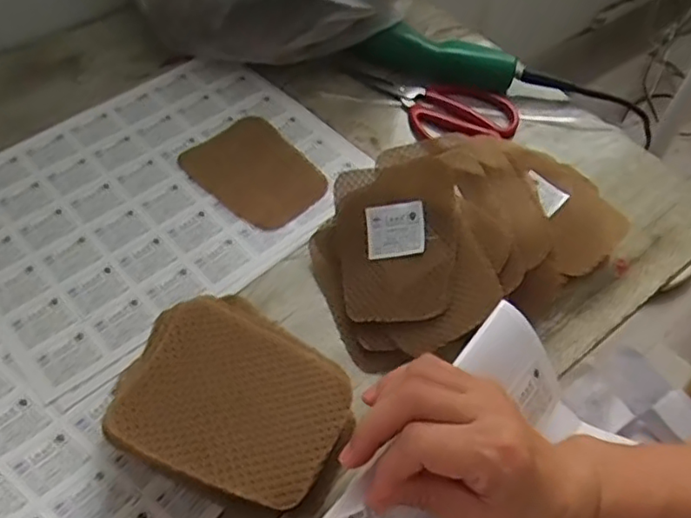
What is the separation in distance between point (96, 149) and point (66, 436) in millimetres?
288

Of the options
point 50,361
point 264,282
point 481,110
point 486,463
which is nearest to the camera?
point 486,463

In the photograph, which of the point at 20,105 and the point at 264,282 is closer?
the point at 264,282

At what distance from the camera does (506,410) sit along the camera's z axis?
31.8cm

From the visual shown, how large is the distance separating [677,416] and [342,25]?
741mm

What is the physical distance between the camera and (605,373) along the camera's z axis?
1.035m

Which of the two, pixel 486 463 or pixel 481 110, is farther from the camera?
pixel 481 110

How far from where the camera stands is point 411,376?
317 millimetres

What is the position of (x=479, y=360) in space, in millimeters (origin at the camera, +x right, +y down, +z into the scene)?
(85, 64, 395)

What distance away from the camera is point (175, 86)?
64.2 centimetres

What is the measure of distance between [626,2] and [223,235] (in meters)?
1.392

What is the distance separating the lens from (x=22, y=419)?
1.389ft

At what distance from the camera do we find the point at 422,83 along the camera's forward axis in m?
0.657

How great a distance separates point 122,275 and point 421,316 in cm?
24.3

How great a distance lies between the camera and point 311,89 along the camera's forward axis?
2.151 feet

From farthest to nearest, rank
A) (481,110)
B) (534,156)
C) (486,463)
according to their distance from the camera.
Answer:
(481,110) > (534,156) > (486,463)

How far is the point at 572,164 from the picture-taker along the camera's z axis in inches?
23.21

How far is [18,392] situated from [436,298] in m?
0.302

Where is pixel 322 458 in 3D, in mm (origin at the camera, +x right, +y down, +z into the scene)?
(-13, 112, 351)

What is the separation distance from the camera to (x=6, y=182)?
56.2cm

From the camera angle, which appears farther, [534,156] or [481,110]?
[481,110]

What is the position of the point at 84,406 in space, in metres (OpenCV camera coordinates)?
(-0.182, 0.103, 0.436)

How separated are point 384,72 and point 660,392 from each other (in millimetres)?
704
